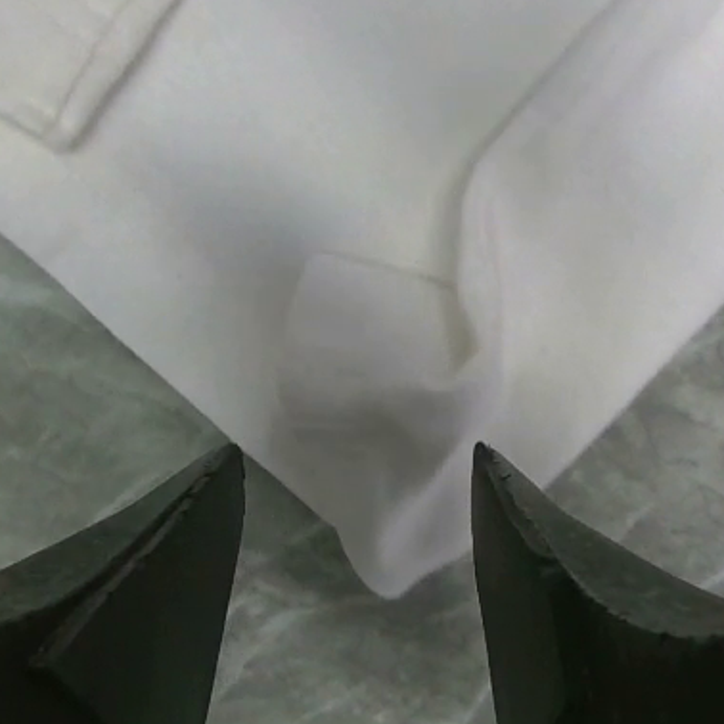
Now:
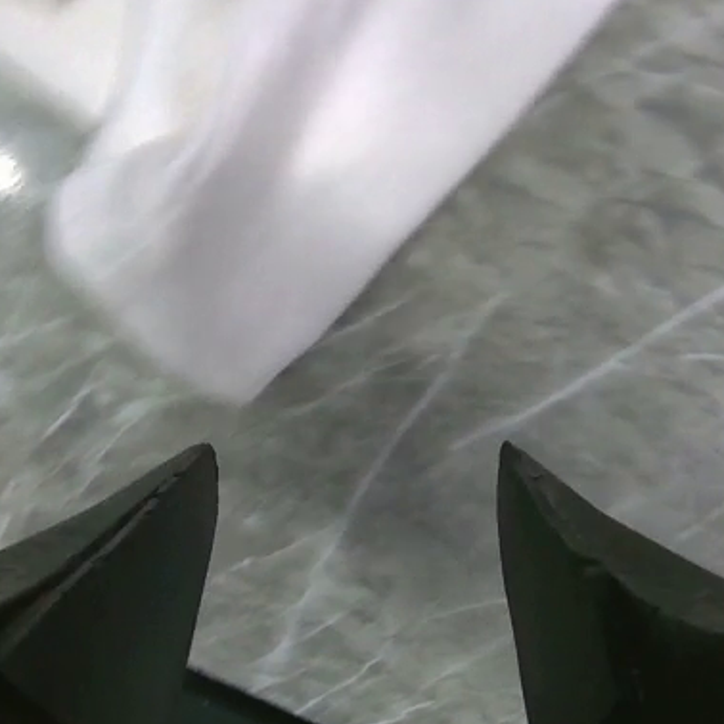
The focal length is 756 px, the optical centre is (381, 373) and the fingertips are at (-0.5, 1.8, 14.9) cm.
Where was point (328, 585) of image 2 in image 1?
out of view
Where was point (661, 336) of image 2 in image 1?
out of view
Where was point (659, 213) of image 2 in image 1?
out of view
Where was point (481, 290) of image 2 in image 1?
[629, 503]
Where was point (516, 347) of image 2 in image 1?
[653, 554]
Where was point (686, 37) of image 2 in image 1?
out of view
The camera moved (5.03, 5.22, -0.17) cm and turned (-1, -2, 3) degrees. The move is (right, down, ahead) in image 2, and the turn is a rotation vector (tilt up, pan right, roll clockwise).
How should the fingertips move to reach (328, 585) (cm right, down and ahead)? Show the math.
In image 1: out of view, so can't triangulate
Depth by eye ≈ 23.4 cm
Right of the camera = (x - centre x) * depth / focal length = (328 - 381) * 23.4 / 756 = -1.6 cm
Down from the camera = (y - centre y) * depth / focal length = (585 - 373) * 23.4 / 756 = 6.6 cm
From the fingertips = (right, down, depth) - fingertips = (-1.6, 6.6, 23.4) - (-0.5, 1.8, 14.9) = (-1.1, 4.8, 8.5) cm
Between the fingers? no
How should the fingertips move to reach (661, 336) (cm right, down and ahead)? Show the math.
In image 1: out of view, so can't triangulate
Depth by eye ≈ 22.8 cm
Right of the camera = (x - centre x) * depth / focal length = (661 - 381) * 22.8 / 756 = 8.4 cm
Down from the camera = (y - centre y) * depth / focal length = (336 - 373) * 22.8 / 756 = -1.1 cm
From the fingertips = (right, down, depth) - fingertips = (8.4, -1.1, 22.8) - (-0.5, 1.8, 14.9) = (8.9, -2.9, 7.9) cm
Between the fingers? no
